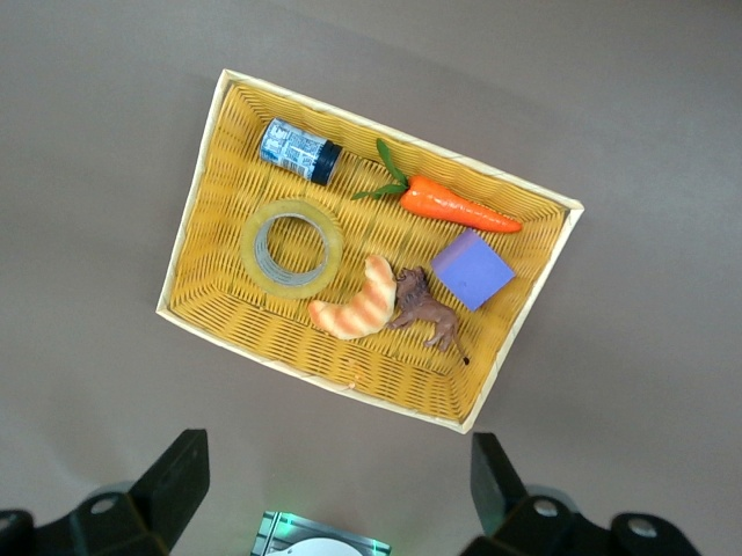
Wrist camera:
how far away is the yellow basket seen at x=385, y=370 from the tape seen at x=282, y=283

~164 mm

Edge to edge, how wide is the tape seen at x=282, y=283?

~109 mm

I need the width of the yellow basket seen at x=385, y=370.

~375 mm

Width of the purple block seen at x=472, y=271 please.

~72 mm

